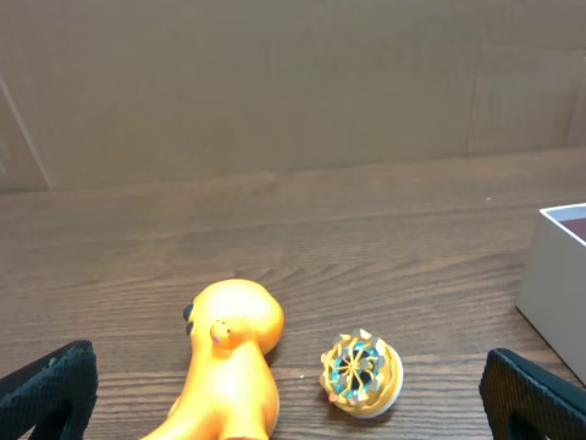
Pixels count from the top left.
Estimate the distance between the camera and the spot at pixel <300, 401>. Give it in mm. No need to be exact. 269 millimetres
Estimate how far from the lens the spot at pixel <465, 126> is. Give it in mm. No need to be exact. 573 millimetres
Give the depth of the spot at pixel <383, 17> relative to the camera. Give it in mm. No need to be exact. 502 millimetres
What depth would a depth sensor at the camera report for the spot at pixel <344, 98>? Give it in mm. No need to be exact. 555 millimetres
What depth would a depth sensor at the camera report for the spot at pixel <569, 375>? Give it in mm. No need to be exact. 263 millimetres
How far back from the lens is the spot at pixel <525, 198>? Give it in mm. No need to be exact. 472 millimetres
What's the distance to the spot at pixel <529, 391> from the camera position? Give it in mm. No need to be exact. 77 millimetres
How far off is the spot at pixel <525, 198> from the spot at pixel <344, 98>? Give it in mm. No need to be exact. 265 millimetres
